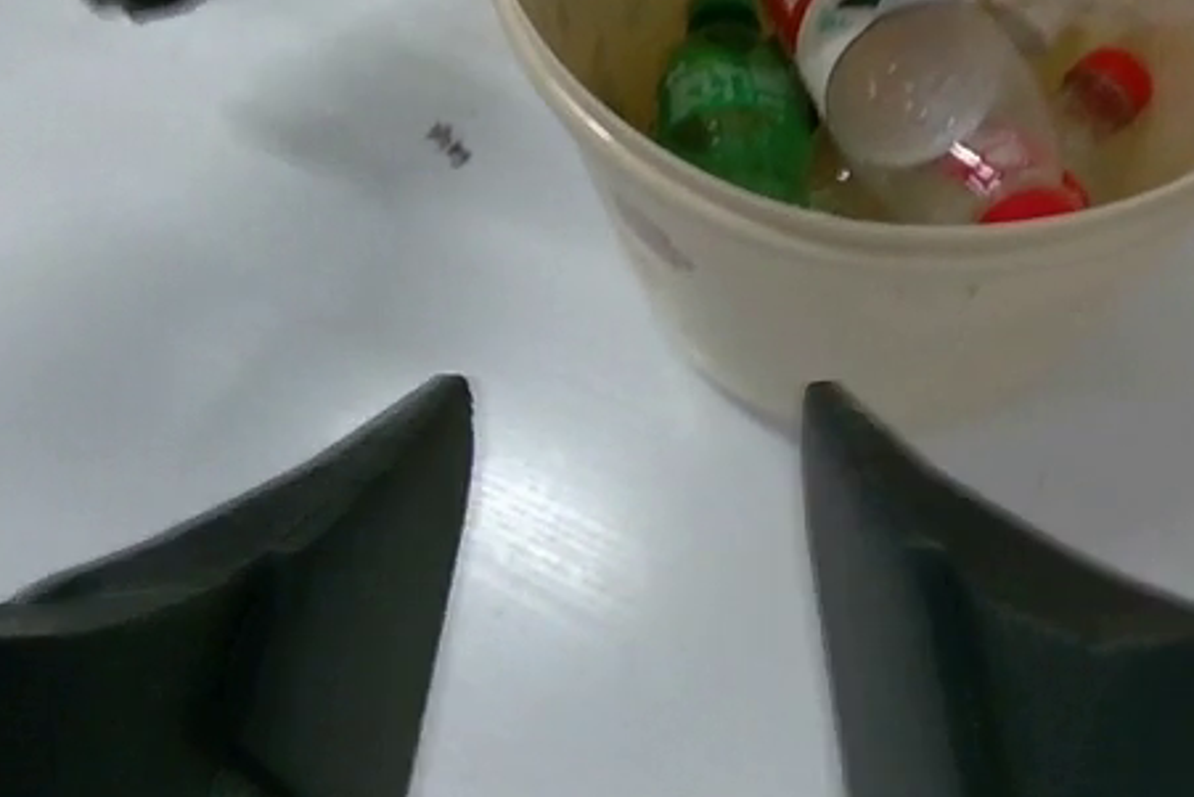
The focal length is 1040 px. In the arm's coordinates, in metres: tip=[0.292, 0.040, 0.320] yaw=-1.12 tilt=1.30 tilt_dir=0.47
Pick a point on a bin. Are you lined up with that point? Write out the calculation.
Bin: pixel (917, 316)
Going straight down, the gripper lands at: (720, 621)
Gap right in the image ≈ 0.058 m
Gap up in the image ≈ 0.054 m
Image right, in the arm's axes = (cos(yaw), sin(yaw)) = (cos(-1.12), sin(-1.12)) = (0.436, -0.900)
Image up, in the arm's axes = (-sin(yaw), cos(yaw)) = (0.900, 0.436)
Move = gap right · image right + gap up · image up = 0.058 · (0.436, -0.900) + 0.054 · (0.900, 0.436) = (0.074, -0.029) m
New position = tip + move = (0.292, 0.040) + (0.074, -0.029) = (0.366, 0.011) m
Distance to move = √(0.074² + (-0.029)²) = 0.079 m
Lined up (within 0.02 m)? 0.079 ≥ 0.02, so no
